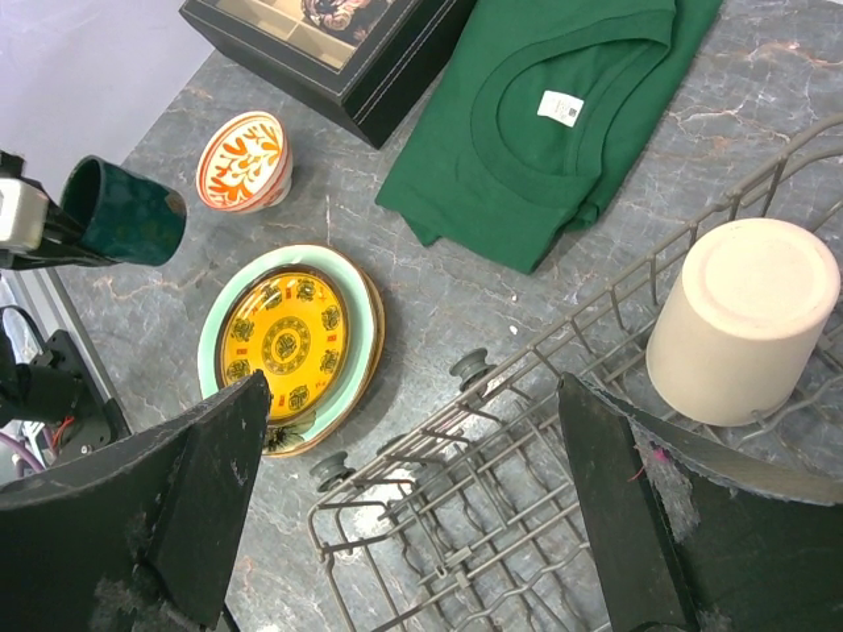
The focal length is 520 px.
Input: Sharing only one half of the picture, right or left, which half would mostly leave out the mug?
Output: Right
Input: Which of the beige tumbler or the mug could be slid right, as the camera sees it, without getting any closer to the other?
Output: The beige tumbler
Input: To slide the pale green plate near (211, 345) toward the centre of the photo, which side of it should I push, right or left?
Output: Left
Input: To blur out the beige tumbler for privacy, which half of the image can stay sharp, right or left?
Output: Left
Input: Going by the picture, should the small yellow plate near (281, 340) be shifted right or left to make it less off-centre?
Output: Right
